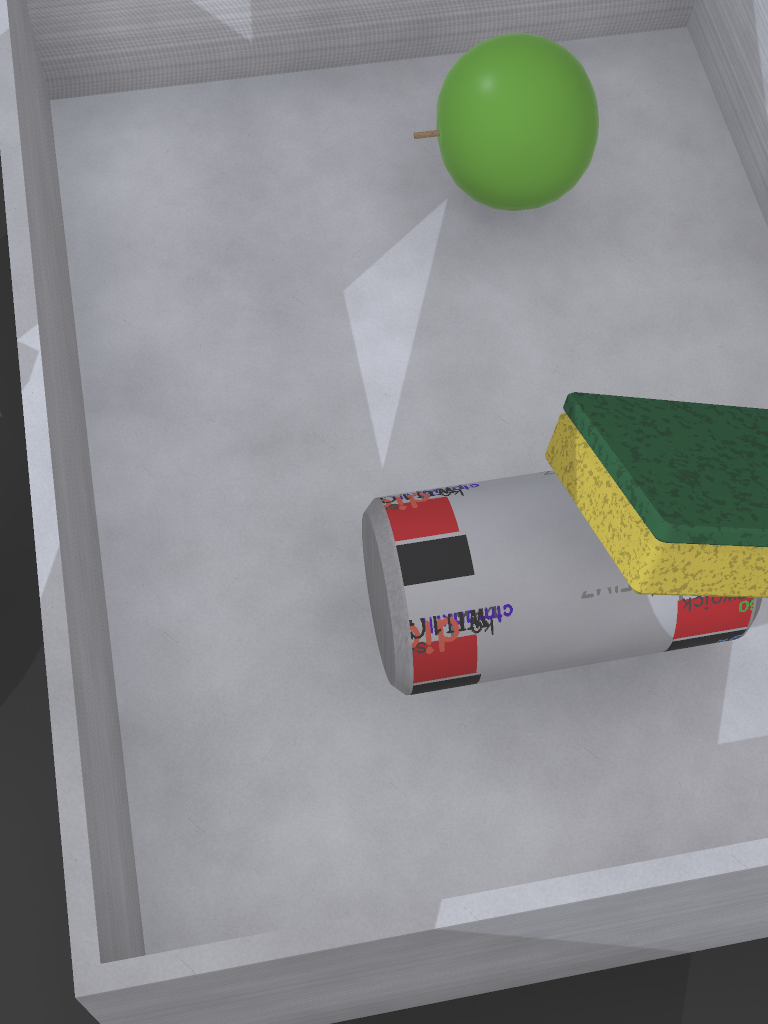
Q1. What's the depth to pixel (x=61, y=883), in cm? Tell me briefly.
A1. That's 45.5 centimeters.

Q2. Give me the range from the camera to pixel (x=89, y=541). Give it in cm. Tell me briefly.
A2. Maybe 47.0 centimeters.

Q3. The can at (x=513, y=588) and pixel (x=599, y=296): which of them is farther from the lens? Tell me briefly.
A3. Pixel (x=599, y=296) is the farther one.

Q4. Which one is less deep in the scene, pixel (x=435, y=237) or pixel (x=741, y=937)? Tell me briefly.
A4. The closer one is pixel (x=741, y=937).

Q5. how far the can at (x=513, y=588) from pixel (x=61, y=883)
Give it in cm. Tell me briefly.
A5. Looks like 17.4 centimeters.

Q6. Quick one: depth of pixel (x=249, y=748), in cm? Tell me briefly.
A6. Pixel (x=249, y=748) sits about 47.5 centimeters away.

